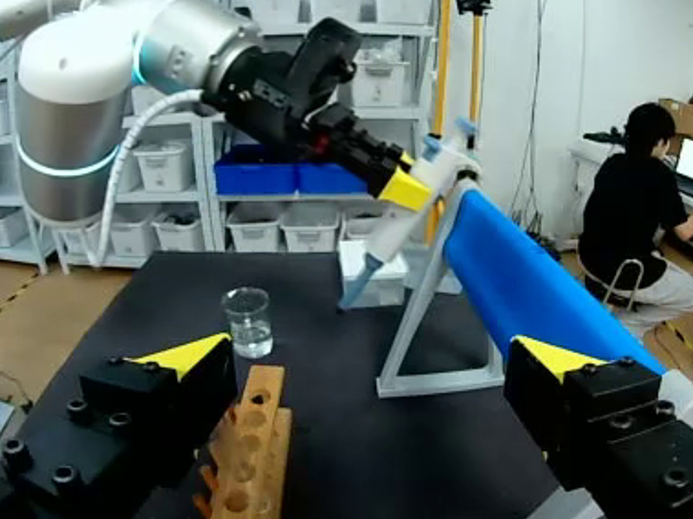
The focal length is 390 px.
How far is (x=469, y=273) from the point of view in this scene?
0.986ft

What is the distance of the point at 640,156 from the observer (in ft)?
3.662

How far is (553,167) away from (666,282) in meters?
1.539

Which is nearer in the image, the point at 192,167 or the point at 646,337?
the point at 646,337

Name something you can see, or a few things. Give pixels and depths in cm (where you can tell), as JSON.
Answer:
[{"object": "small glass beaker", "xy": [249, 320]}, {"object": "brown wooden tube rack", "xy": [249, 503], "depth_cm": 24.8}]

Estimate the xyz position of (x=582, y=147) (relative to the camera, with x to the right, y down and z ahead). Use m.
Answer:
(1.429, -0.644, 1.950)

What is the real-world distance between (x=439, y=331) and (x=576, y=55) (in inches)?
101.73

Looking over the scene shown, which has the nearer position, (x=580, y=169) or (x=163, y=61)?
(x=163, y=61)

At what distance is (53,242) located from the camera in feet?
7.344

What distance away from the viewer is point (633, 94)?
2.188m

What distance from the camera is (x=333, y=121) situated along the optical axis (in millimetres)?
290

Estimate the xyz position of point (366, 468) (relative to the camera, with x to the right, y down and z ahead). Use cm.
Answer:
(1.7, 22.5, 36.8)

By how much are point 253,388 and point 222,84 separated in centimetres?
28.2

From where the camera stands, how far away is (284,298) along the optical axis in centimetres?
66.5

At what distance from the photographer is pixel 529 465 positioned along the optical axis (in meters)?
0.344

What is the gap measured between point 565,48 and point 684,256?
191.5 cm

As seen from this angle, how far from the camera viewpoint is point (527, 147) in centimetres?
235.8
